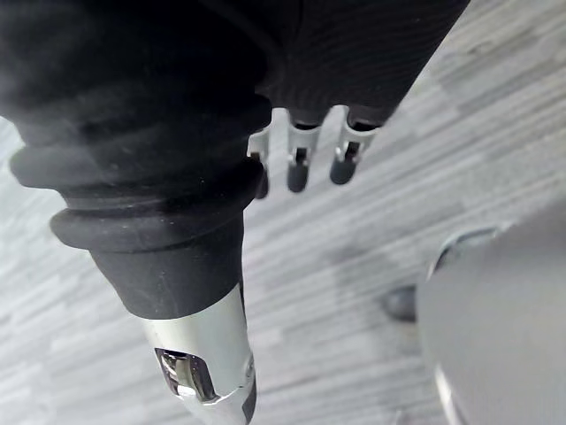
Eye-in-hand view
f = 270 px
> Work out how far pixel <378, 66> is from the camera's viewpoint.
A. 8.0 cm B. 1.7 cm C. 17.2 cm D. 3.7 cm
A
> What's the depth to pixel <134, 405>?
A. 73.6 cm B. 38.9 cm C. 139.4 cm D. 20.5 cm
A
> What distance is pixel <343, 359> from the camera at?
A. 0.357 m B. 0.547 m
B
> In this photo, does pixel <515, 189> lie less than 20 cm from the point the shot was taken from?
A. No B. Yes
A
